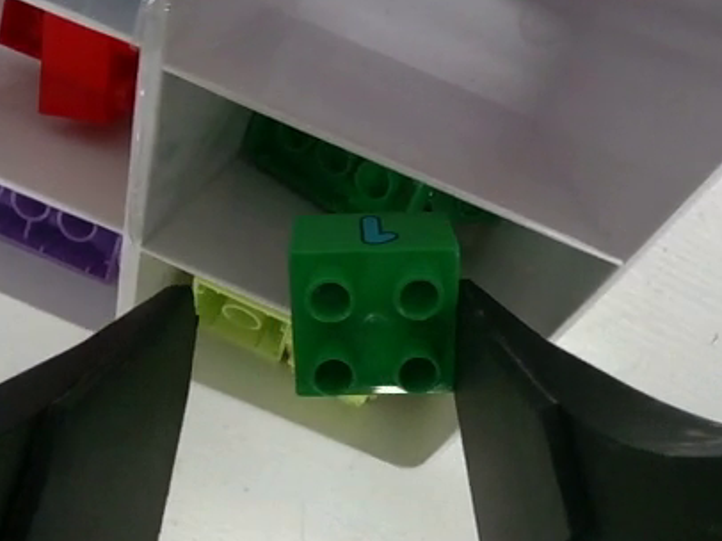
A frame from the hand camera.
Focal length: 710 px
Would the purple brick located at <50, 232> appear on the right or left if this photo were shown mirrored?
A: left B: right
B
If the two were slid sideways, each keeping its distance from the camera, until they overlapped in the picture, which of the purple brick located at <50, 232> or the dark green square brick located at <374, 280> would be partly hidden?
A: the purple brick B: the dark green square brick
A
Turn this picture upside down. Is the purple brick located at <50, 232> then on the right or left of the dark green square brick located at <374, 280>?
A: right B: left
A
